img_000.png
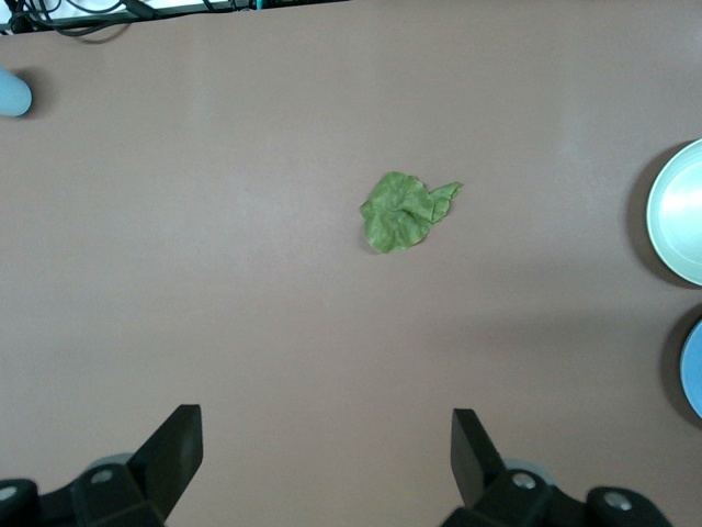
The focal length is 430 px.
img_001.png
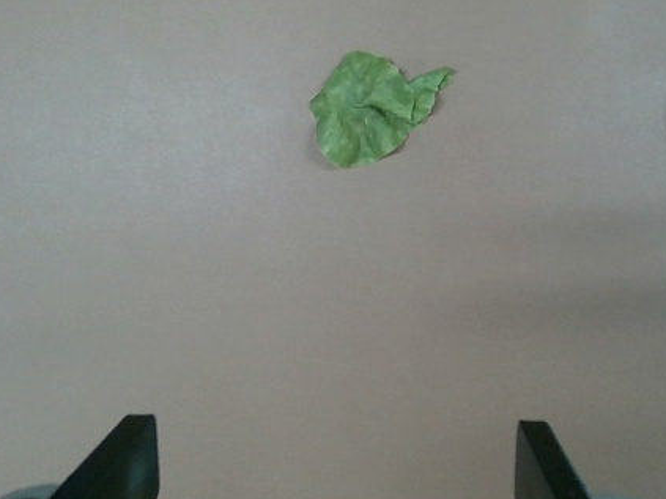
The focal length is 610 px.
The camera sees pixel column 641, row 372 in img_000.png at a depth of 57 centimeters.
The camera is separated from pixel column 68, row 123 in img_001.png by 62 centimeters.
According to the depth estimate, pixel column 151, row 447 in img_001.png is 15 centimeters from the camera.
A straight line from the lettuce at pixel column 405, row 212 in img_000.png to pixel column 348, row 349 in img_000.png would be 21 centimeters long.
